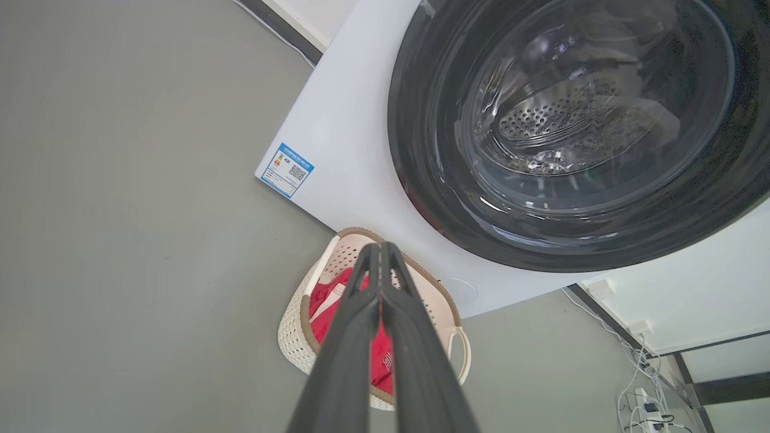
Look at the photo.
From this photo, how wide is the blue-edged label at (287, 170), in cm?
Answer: Something like 6.8 cm.
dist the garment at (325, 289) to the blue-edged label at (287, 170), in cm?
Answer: Estimated: 23.1 cm.
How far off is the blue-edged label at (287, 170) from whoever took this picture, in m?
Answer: It's 0.546 m away.
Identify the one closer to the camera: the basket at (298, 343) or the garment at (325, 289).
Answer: The basket.
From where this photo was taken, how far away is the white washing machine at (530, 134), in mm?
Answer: Somewhere near 424 mm.
